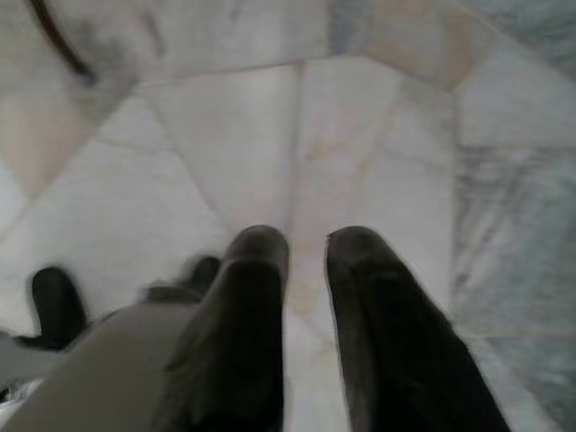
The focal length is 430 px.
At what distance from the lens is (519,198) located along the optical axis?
2.182 ft

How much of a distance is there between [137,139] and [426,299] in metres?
0.621

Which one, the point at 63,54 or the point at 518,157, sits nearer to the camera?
the point at 63,54

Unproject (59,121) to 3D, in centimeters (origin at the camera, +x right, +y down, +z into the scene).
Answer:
(-33.8, -13.9, 61.5)

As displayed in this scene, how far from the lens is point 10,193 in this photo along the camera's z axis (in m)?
0.616

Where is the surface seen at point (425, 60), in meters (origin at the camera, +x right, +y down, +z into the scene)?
(0.209, -0.235, 0.646)

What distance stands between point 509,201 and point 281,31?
1.432 ft

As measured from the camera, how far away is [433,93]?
2.128 ft

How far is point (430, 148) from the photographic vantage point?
25.59 inches

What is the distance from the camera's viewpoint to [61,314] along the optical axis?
609mm

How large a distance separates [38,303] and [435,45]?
2.334 ft

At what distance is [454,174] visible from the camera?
0.654 meters

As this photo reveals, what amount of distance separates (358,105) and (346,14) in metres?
0.138

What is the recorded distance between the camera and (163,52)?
0.621 metres

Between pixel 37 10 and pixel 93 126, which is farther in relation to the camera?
pixel 93 126

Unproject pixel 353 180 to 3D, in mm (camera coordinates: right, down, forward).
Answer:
(99, -53, 646)

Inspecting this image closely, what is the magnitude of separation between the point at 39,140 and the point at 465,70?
25.55 inches

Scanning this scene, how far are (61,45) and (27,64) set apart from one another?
0.119m

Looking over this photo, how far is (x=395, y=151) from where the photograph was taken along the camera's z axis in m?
0.647

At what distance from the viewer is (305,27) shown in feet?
2.073

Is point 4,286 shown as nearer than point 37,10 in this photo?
No
